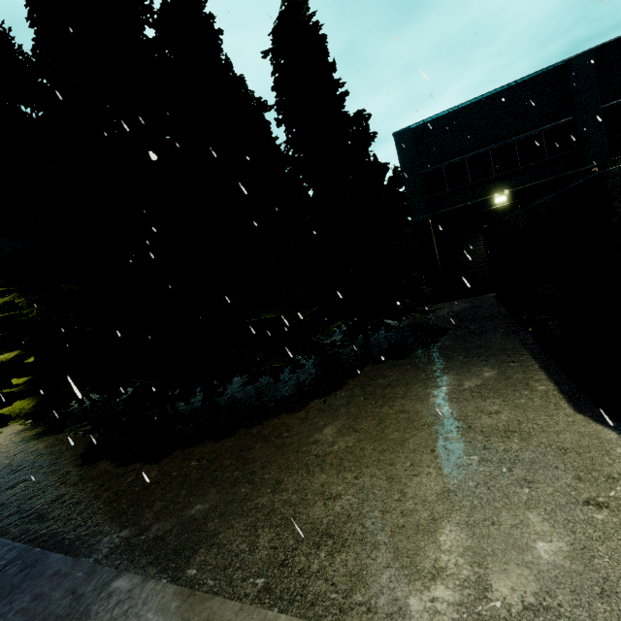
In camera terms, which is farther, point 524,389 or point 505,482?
point 524,389

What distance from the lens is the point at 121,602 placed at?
11.4 ft

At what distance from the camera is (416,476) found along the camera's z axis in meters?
4.51

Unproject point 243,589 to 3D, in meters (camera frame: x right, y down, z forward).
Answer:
(-0.75, 3.10, 3.45)

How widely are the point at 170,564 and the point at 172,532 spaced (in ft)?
2.10

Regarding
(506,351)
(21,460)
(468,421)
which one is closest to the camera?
(468,421)

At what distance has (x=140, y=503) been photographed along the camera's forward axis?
221 inches

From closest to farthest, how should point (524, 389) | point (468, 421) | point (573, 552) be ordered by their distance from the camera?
point (573, 552) < point (468, 421) < point (524, 389)

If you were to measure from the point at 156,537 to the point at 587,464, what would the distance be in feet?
19.8

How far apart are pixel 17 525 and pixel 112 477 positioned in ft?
5.13

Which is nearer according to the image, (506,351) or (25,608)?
(25,608)

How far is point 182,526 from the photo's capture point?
4711 millimetres

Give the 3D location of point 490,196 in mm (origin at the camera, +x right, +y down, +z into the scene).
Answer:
(9538, -6041, 16453)

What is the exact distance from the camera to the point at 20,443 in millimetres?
11234

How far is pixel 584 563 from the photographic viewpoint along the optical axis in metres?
2.85

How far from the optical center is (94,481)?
688cm

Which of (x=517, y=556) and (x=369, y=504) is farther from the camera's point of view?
(x=369, y=504)

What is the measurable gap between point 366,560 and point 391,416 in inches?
128

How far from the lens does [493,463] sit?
173 inches

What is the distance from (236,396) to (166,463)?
11.9 ft

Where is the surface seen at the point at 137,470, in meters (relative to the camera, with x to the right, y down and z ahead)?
(-3.86, 3.56, 6.92)

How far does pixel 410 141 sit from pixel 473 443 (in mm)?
17407

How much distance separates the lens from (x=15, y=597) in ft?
13.0
